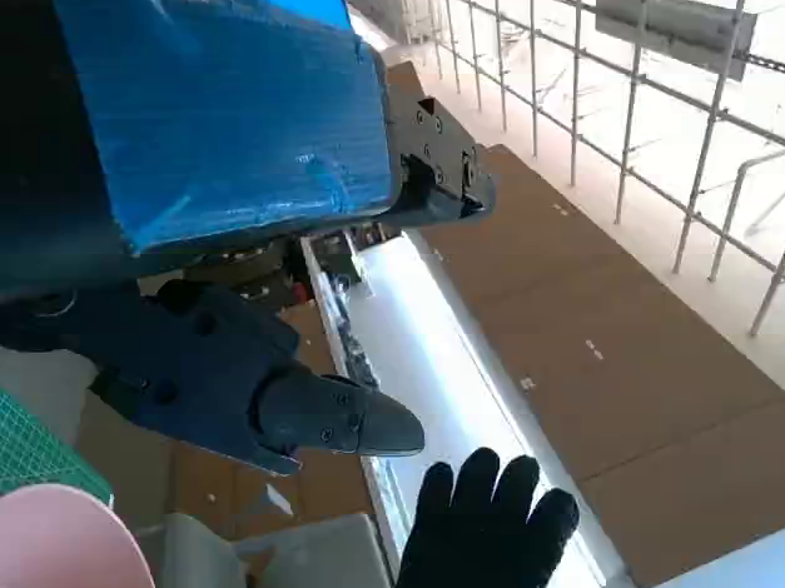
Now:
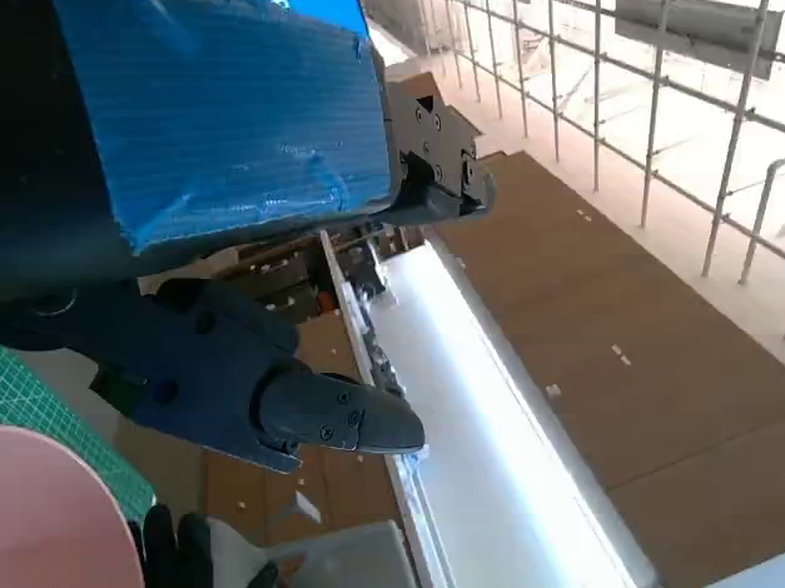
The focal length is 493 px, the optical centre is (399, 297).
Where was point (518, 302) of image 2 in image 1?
[494, 295]
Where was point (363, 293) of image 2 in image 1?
[339, 283]
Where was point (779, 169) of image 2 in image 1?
[749, 169]
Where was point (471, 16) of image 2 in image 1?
[452, 7]
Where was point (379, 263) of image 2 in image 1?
[356, 253]
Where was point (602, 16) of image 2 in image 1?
[583, 12]
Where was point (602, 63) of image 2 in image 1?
[582, 58]
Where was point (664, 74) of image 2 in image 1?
[641, 72]
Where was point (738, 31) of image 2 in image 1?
[714, 32]
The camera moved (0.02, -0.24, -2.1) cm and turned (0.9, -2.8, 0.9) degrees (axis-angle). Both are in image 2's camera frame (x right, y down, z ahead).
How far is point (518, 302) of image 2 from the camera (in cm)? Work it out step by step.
Match in image 1: (494, 295)
Lens distortion: small
Corrected for the turn = (494, 295) rotated by (-0.9, 2.8, -0.9) degrees = (519, 301)
Disparity in x = 519 - 518 = 1 px, too small to triangulate
Depth by eye ≈ 244.7 cm
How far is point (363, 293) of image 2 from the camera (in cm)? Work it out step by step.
Match in image 1: (339, 283)
Lens distortion: small
Corrected for the turn = (339, 283) rotated by (-0.9, 2.8, -0.9) degrees = (363, 292)
Disparity in y = 292 - 293 = -1 px, too small to triangulate
Depth by eye ≈ 319.9 cm
